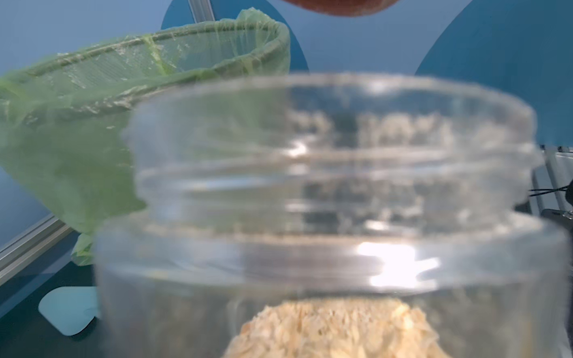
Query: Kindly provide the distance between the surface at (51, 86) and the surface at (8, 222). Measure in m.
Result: 0.273 m
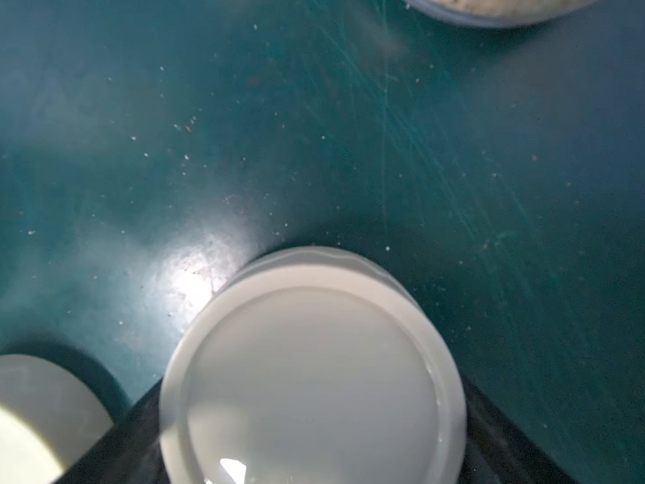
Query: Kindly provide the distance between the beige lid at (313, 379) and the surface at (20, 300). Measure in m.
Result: 0.118 m
